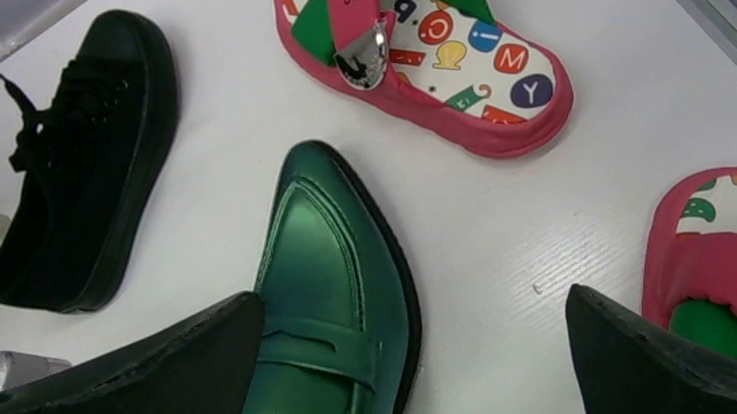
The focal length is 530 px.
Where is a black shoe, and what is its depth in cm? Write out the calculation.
Position in the image: (90, 154)
Opposite edges: (85, 310), (92, 24)
Apparent size = √((92 - 85)² + (310 - 24)²) = 286 px
Real size ≈ 23.3 cm
Distance from the camera = focal length × real size / apparent size = 530 × 23.3 / 286 = 43.2 cm
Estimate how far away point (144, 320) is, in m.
0.408
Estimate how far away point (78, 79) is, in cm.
40.7
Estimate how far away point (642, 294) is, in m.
0.331
